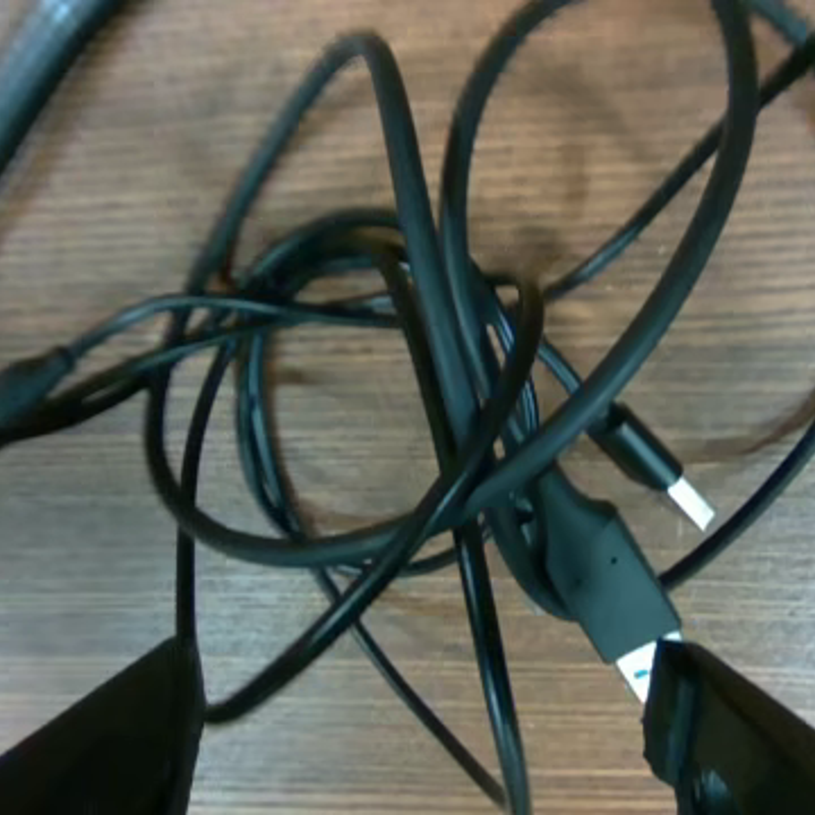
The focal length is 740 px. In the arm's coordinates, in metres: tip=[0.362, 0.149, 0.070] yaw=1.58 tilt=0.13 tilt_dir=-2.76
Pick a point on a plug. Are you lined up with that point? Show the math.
Plug: pixel (7, 395)
Spot straight below the gripper: (453, 452)
Gap right in the image ≈ -0.104 m
Gap up in the image ≈ 0.013 m
Image right, in the arm's axes = (cos(yaw), sin(yaw)) = (cos(1.58), sin(1.58)) = (-0.009, 1.000)
Image up, in the arm's axes = (-sin(yaw), cos(yaw)) = (-1.000, -0.009)
Move = gap right × image right + gap up × image up = -0.104 × (-0.009, 1.000) + 0.013 × (-1.000, -0.009) = (-0.012, -0.104) m
New position = tip + move = (0.362, 0.149) + (-0.012, -0.104) = (0.350, 0.045) m
Length of the move = √((-0.012)² + (-0.104)²) = 0.105 m
Lined up (within 0.02 m)? 0.105 ≥ 0.02, so no
